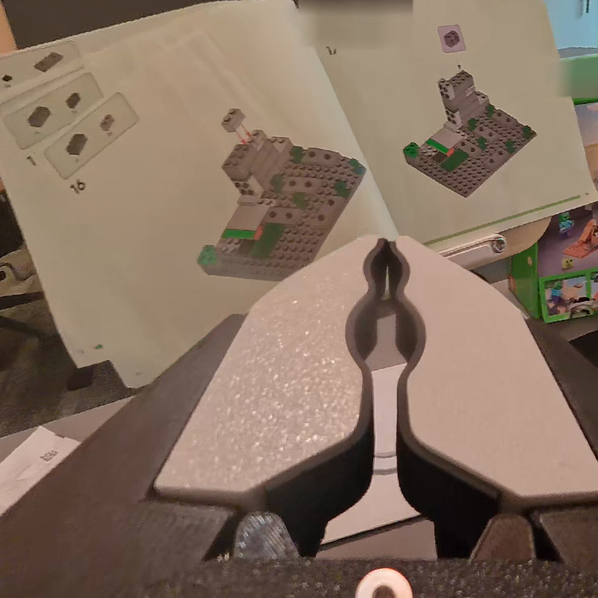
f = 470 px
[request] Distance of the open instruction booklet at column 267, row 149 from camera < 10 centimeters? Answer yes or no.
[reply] no
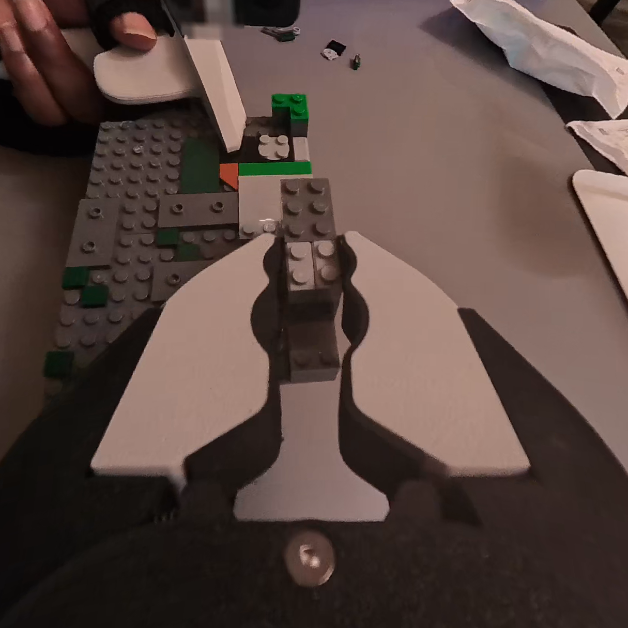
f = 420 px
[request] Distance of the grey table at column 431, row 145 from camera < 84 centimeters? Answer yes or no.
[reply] yes
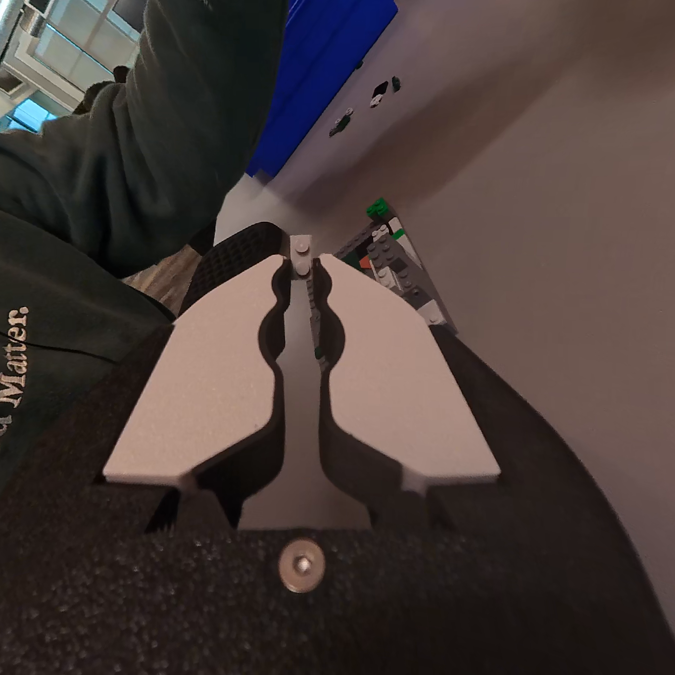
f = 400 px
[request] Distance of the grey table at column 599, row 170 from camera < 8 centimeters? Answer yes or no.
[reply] no
